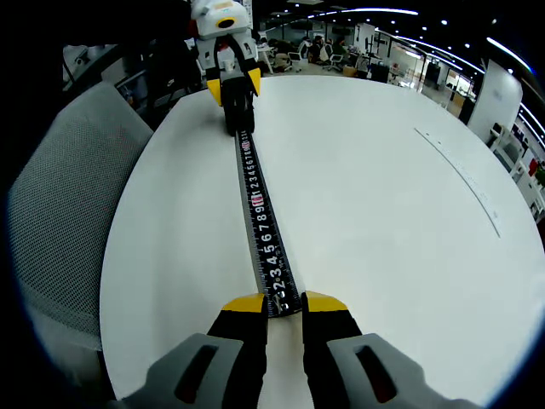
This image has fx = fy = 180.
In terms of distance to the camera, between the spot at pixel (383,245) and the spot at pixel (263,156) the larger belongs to the spot at pixel (263,156).
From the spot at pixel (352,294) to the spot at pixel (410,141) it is 31.2cm.
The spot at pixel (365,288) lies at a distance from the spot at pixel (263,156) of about 19.0cm.
